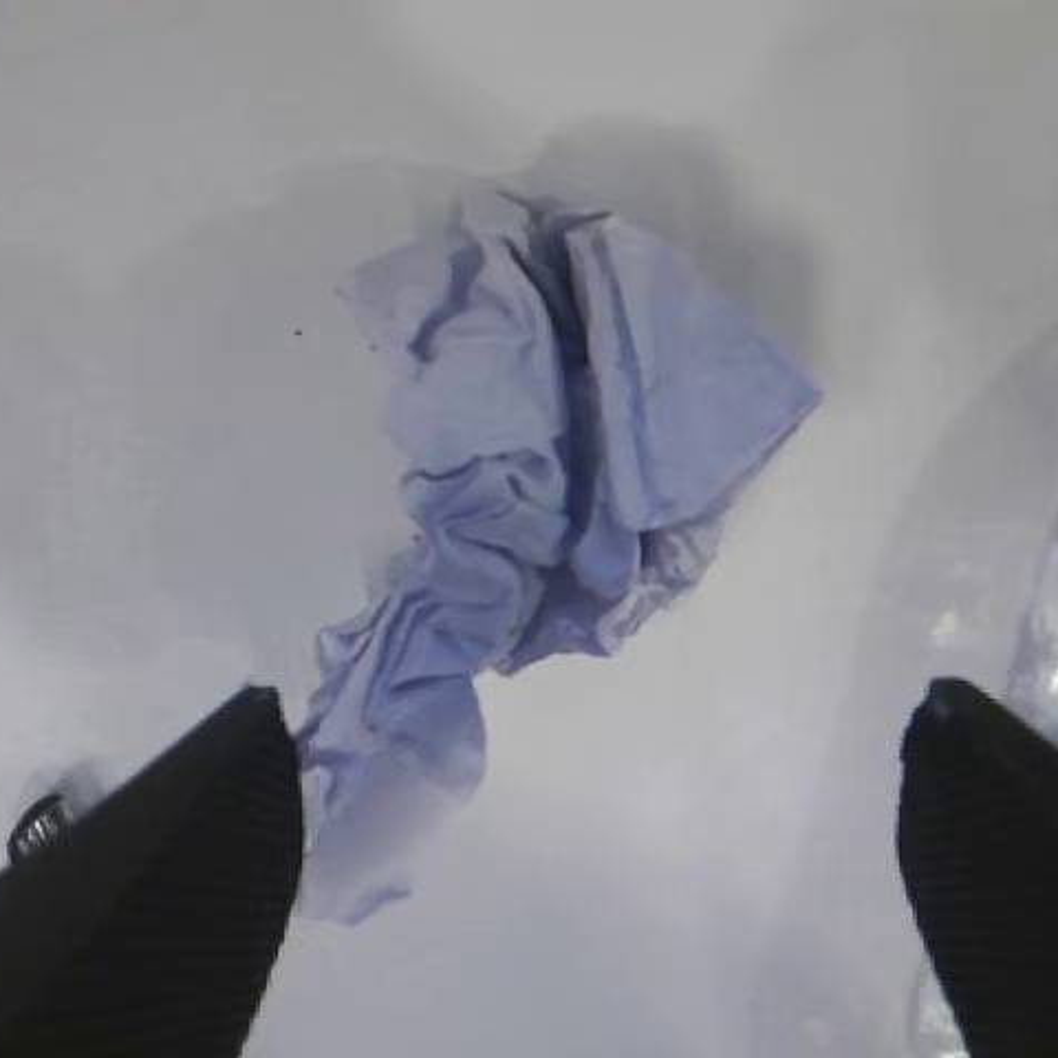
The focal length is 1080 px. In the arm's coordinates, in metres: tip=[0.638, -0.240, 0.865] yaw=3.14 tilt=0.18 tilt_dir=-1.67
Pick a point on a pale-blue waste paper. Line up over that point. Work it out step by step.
Pale-blue waste paper: pixel (585, 408)
Going straight down, the gripper lands at: (588, 617)
Error right in the image ≈ -0.001 m
Error up in the image ≈ 0.029 m
Image right, in the arm's axes = (cos(yaw), sin(yaw)) = (cos(3.14), sin(3.14)) = (-1.000, 0.002)
Image up, in the arm's axes = (-sin(yaw), cos(yaw)) = (-0.002, -1.000)
Move = error right × image right + error up × image up = -0.001 × (-1.000, 0.002) + 0.029 × (-0.002, -1.000) = (0.001, -0.029) m
New position = tip + move = (0.638, -0.240) + (0.001, -0.029) = (0.639, -0.269) m
Distance to move = √(0.001² + (-0.029)²) = 0.029 m
Lined up before the move (within 0.02 m)? 0.029 ≥ 0.02, so no
